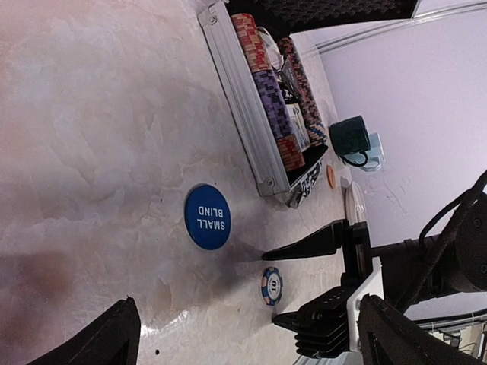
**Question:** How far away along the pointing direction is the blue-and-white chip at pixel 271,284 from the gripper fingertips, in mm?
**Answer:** 123 mm

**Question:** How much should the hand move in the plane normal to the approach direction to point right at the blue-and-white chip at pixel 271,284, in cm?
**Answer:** 2.6 cm right; 11.7 cm down

